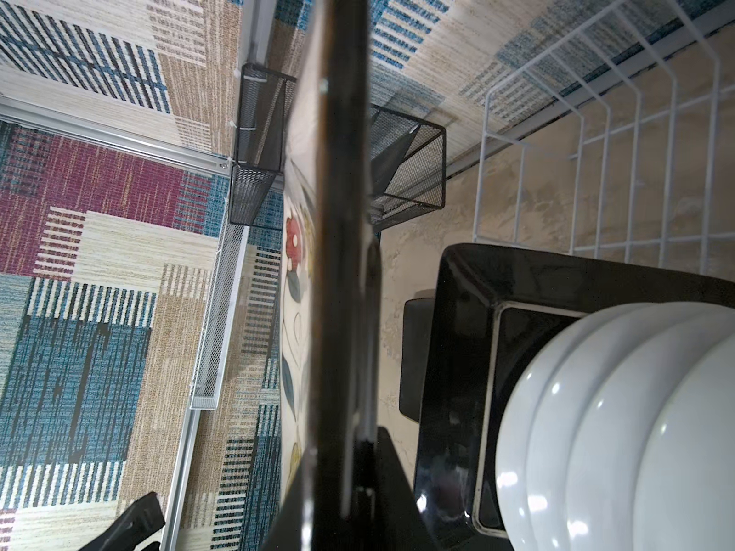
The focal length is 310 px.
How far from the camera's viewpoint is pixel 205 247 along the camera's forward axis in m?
0.707

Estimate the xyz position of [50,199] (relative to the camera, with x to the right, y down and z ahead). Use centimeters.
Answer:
(-64.0, -14.3, 58.1)

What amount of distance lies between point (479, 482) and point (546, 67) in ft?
1.428

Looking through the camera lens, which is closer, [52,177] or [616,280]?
[616,280]

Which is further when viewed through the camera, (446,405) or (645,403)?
(446,405)

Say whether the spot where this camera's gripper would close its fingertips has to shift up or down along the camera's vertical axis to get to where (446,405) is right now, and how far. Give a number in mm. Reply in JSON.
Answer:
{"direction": "down", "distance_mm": 34}

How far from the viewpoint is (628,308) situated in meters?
0.202

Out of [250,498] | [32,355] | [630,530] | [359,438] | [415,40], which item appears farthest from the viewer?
[250,498]

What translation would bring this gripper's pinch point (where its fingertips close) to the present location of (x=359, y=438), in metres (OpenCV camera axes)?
(0.006, -0.018, -0.031)

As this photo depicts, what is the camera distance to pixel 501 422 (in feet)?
0.673

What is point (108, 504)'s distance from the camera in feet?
1.941

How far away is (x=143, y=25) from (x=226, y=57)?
99 mm

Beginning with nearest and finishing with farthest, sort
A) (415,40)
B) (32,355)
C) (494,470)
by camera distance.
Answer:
(494,470) → (415,40) → (32,355)

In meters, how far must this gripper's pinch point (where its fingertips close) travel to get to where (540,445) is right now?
0.146

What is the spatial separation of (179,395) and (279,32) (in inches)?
26.63

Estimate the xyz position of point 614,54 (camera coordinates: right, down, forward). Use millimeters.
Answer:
(275, -232, 364)

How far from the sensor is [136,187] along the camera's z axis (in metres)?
0.651

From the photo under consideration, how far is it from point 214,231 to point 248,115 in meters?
0.343

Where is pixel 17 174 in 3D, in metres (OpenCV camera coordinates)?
(-0.689, -0.186, 0.560)

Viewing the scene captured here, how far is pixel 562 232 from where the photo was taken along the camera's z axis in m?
0.386

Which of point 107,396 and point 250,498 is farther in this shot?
point 250,498

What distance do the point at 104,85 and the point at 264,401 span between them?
26.11 inches

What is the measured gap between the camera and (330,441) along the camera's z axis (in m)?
0.058

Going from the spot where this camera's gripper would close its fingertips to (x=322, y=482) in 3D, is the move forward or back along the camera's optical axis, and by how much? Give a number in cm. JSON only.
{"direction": "back", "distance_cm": 3.7}

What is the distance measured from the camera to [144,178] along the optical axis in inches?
25.91

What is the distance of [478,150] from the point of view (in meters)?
0.542

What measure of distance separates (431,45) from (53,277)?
777 mm
